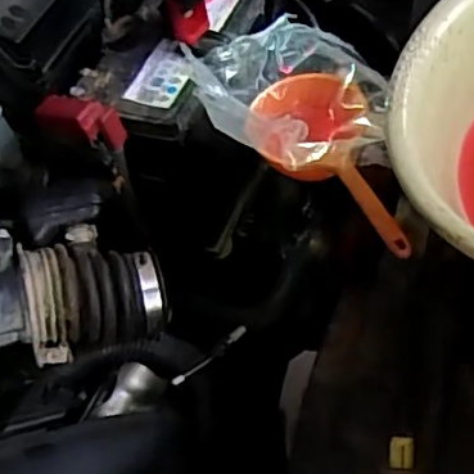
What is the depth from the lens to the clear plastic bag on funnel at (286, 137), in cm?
66.7
